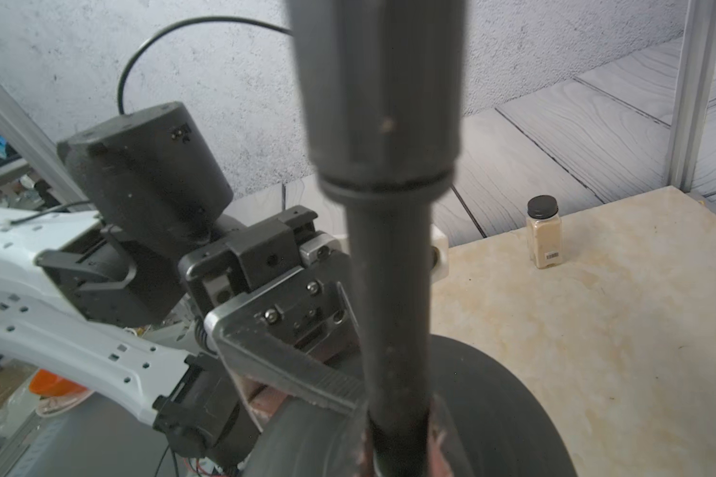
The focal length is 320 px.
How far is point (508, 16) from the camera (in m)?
0.461
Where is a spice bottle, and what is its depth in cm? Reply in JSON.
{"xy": [543, 221], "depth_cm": 48.5}
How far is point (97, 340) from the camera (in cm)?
32.6
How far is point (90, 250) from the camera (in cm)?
22.8
